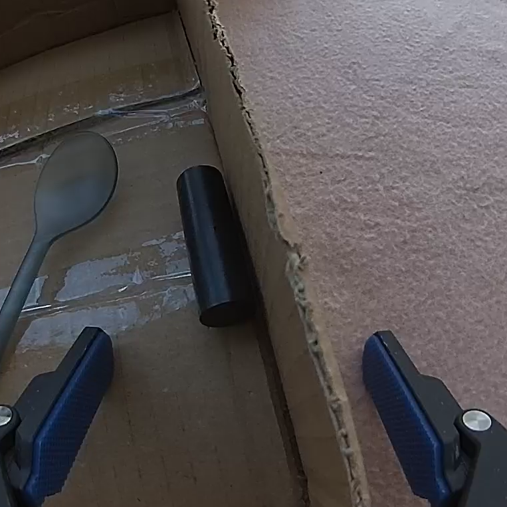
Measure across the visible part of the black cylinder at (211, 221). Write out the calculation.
True span: about 5.2 cm
Edges: (201, 165), (230, 325)
Span in the image = sqrt((230 - 201)^2 + (325 - 165)^2) = 163 px
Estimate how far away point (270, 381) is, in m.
0.112
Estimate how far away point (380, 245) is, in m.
0.134
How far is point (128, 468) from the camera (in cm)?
10.3
